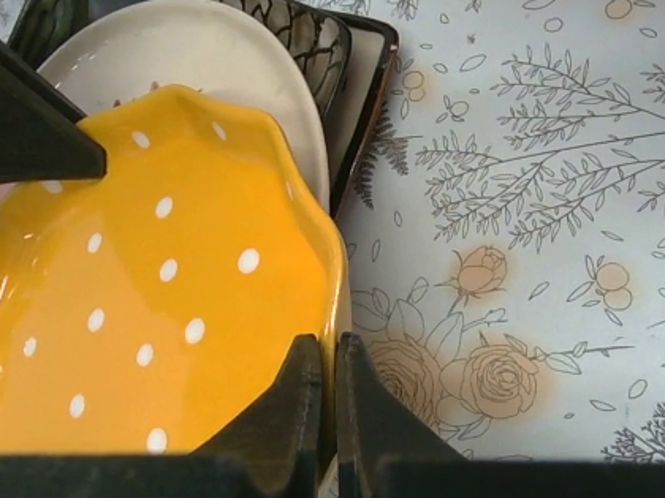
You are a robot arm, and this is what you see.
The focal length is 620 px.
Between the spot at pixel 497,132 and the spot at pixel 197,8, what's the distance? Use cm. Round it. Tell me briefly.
Around 13 cm, point to point.

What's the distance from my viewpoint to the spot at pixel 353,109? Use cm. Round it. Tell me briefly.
24 cm from the camera.

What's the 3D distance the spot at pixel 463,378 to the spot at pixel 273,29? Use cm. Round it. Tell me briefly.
roughly 16 cm

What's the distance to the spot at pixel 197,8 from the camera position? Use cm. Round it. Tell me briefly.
Roughly 25 cm.

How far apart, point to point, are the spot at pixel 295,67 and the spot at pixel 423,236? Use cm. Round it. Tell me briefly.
About 8 cm apart.

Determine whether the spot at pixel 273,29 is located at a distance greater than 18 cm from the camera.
Yes

